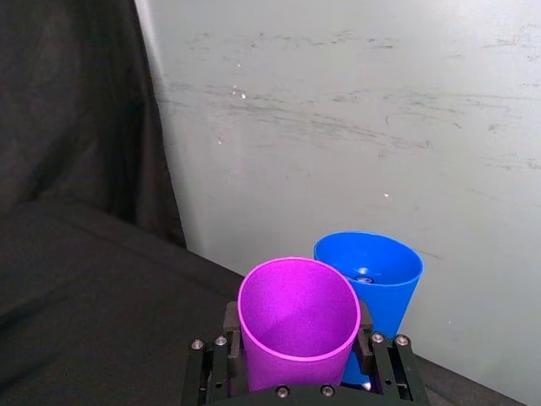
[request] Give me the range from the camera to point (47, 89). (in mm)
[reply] around 667 mm
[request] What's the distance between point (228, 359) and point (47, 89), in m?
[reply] around 0.740 m
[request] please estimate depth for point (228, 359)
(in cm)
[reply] around 13.1 cm
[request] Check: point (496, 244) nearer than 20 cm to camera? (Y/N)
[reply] N
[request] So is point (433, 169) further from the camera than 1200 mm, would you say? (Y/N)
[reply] N
